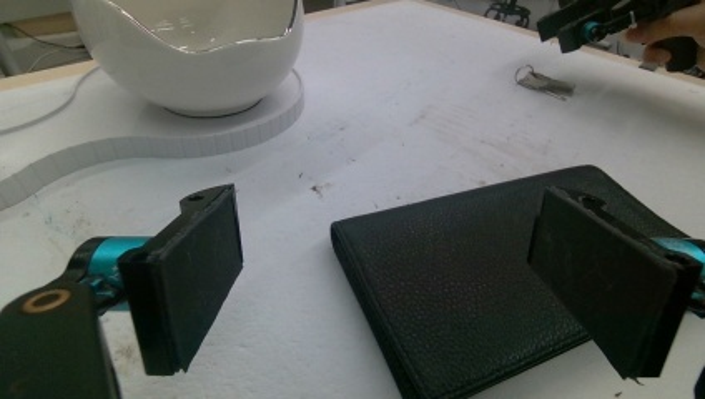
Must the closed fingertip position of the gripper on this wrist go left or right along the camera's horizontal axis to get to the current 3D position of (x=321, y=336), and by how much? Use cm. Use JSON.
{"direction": "left", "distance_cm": 2.3}

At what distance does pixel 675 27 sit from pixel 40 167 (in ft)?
1.610

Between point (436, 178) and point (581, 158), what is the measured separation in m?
0.133

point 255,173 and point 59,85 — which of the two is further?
point 59,85

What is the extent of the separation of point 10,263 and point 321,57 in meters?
0.316

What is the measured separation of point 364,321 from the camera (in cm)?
16.2

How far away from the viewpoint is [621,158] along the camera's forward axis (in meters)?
0.293

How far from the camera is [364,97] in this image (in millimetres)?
328

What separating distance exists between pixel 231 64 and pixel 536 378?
0.726ft

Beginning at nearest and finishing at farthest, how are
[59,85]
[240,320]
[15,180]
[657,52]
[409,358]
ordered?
[409,358] → [240,320] → [15,180] → [59,85] → [657,52]

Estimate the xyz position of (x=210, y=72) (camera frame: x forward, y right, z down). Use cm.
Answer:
(20.7, -8.2, -7.4)

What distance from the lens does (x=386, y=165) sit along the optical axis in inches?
9.99

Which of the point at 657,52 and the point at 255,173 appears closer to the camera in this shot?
the point at 255,173

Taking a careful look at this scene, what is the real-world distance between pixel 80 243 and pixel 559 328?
0.744 feet

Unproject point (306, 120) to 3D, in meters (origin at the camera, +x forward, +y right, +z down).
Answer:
(0.288, -0.037, -0.063)

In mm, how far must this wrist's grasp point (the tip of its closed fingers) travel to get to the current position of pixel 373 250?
62

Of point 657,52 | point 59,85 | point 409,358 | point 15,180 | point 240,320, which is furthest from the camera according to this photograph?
point 657,52

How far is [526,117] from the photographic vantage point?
13.08 inches

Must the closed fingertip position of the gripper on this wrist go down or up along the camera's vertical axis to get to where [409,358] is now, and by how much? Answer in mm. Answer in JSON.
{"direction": "down", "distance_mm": 53}

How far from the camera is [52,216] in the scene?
18.9 centimetres

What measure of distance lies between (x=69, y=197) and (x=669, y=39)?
489 millimetres

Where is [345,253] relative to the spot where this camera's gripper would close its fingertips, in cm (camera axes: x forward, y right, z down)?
(6.0, -1.3, 1.8)

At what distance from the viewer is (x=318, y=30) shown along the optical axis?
1.504ft

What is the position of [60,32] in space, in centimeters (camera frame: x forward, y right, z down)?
(192.9, -157.3, -90.1)

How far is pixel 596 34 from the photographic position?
34.0 cm

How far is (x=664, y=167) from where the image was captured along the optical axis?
0.956 feet

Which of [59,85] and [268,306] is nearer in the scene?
[268,306]
